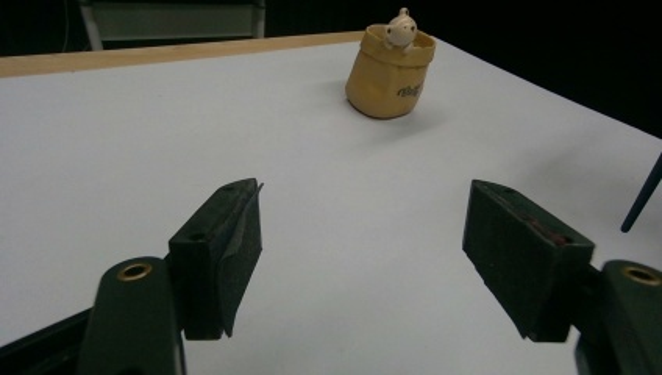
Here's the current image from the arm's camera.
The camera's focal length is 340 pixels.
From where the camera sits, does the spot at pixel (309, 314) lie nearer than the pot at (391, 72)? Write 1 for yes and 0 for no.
1
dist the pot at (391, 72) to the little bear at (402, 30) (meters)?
0.042 meters
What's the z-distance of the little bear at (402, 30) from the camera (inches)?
11.9 inches
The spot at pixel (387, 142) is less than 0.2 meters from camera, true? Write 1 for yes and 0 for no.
0
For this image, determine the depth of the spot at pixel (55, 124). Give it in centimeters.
26.9 centimeters
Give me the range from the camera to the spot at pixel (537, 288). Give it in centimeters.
7.0 centimeters
